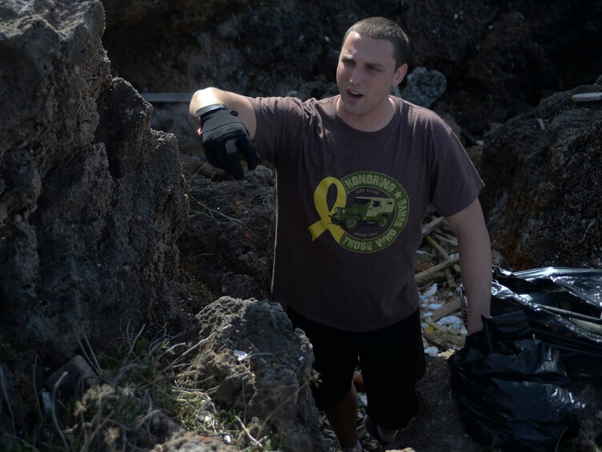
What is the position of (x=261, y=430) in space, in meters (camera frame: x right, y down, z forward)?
(-0.14, 0.71, 2.61)

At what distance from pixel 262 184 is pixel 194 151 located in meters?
2.70

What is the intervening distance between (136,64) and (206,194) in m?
3.06

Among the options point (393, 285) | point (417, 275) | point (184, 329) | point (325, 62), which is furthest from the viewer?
point (325, 62)

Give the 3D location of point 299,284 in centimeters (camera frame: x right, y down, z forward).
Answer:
(-1, 29, 375)

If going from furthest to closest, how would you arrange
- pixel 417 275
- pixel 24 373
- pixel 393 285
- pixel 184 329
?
pixel 417 275 → pixel 393 285 → pixel 184 329 → pixel 24 373

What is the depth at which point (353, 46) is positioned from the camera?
3.52m

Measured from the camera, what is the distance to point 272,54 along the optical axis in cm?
740

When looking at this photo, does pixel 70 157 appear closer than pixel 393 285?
Yes

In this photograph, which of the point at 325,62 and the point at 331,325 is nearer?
the point at 331,325

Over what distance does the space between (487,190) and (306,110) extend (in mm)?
2889

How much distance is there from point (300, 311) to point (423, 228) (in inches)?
119

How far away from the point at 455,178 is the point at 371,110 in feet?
1.65

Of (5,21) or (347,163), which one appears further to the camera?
(347,163)

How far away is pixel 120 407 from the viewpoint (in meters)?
2.48

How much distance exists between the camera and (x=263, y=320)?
2.92m

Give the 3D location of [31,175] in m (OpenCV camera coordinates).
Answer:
(-0.98, -0.18, 2.71)

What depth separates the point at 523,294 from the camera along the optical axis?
12.2ft

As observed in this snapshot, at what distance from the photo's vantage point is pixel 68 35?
278 centimetres

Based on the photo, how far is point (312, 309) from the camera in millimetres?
3737

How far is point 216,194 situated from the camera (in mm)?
4577

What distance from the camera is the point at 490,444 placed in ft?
10.7

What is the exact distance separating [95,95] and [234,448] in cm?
155
